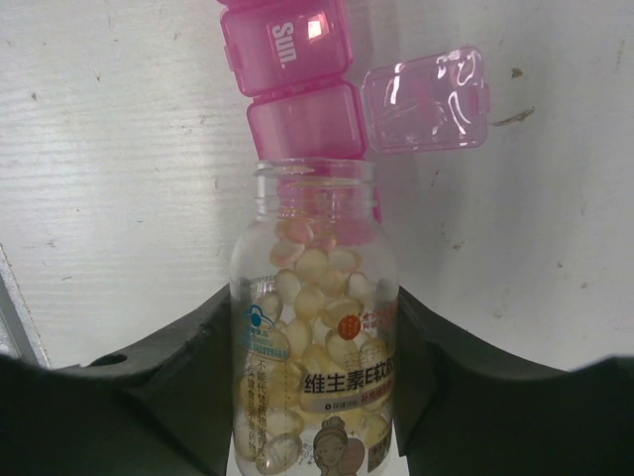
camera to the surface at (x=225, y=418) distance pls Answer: 10.9 centimetres.
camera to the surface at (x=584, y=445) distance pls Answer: 4.1 centimetres.
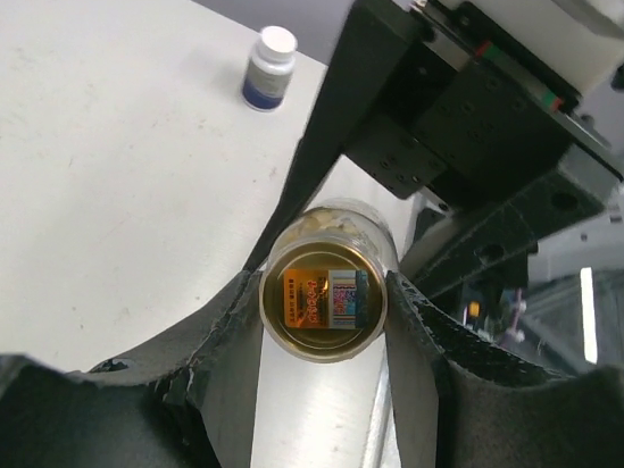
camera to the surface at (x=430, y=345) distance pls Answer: 8.5 centimetres.
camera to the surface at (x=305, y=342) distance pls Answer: 13.8 centimetres.
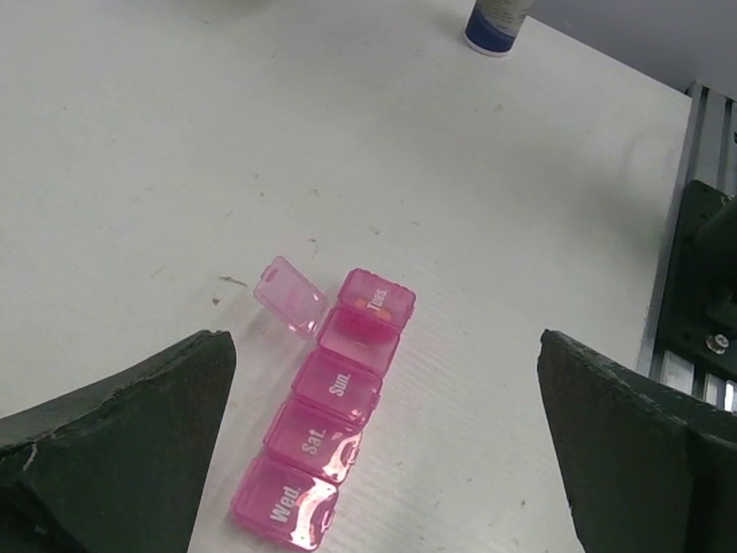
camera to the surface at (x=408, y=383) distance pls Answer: 28.4 centimetres.
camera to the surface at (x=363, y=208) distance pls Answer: 35.4 centimetres.
